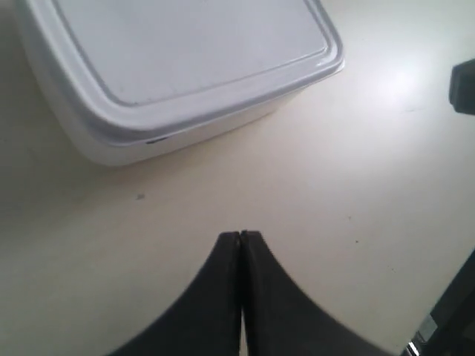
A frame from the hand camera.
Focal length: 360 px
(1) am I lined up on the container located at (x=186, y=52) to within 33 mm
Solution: no
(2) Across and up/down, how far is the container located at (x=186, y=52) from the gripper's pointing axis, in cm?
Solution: The gripper should go 2.3 cm left and 6.0 cm up.
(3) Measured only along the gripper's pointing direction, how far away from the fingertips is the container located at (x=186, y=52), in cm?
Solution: Close to 6.6 cm.
